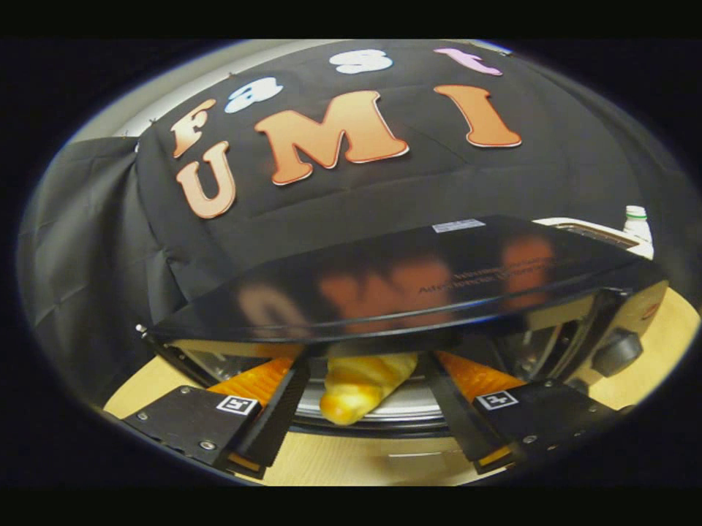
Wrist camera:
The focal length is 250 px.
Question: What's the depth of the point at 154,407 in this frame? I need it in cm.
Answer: 5.5 cm

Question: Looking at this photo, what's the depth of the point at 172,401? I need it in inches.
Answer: 2.5 in

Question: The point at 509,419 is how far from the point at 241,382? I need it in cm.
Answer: 11.8 cm

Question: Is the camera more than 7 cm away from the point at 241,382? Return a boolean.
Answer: true

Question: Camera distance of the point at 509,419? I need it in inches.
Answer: 2.2 in

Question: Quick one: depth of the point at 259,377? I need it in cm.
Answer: 10.1 cm

